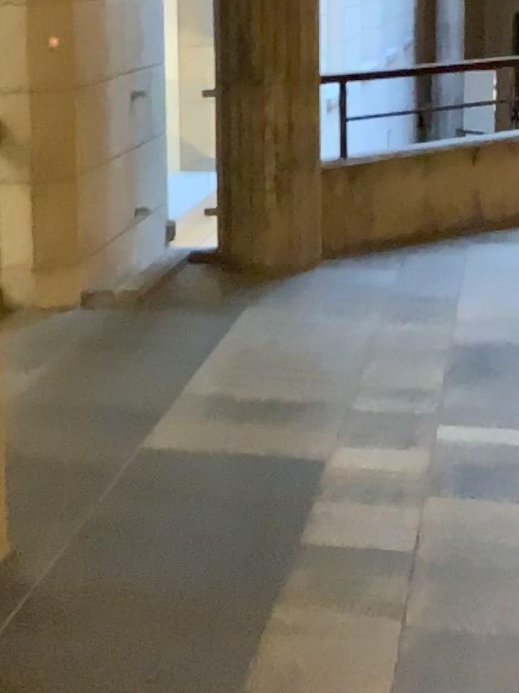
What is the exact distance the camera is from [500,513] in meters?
3.95

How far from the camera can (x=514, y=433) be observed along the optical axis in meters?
4.56

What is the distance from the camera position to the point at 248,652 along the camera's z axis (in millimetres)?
3205

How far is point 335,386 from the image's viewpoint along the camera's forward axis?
5041 millimetres

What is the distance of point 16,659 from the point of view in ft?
10.4

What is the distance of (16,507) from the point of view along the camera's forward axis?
4.00m

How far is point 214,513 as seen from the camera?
3.97 m
